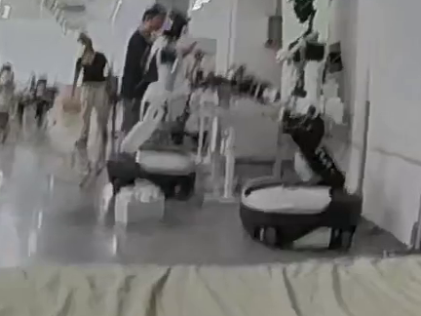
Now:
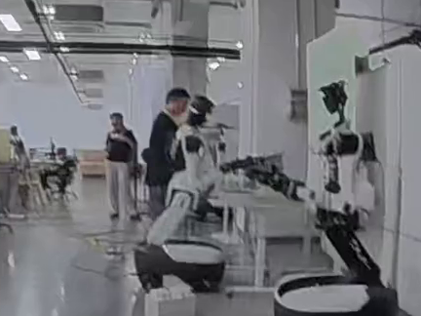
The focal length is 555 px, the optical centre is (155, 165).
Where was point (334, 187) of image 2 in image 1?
[300, 92]
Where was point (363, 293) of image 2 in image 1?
[326, 195]
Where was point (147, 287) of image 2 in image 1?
[118, 189]
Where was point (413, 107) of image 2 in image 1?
[382, 25]
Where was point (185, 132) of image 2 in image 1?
[159, 46]
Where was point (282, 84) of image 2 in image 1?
[260, 13]
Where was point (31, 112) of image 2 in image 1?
[13, 45]
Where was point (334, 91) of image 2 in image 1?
[304, 3]
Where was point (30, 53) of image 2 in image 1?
out of view
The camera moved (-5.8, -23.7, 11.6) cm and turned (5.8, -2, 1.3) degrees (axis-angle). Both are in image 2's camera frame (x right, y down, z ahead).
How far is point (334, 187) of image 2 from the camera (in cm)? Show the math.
Match in image 1: (300, 92)
Lens distortion: too large to triangulate
Depth by eye ~ 295.9 cm
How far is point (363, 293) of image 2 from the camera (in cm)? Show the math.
Match in image 1: (326, 195)
Lens distortion: too large to triangulate
Depth by eye ~ 295.2 cm
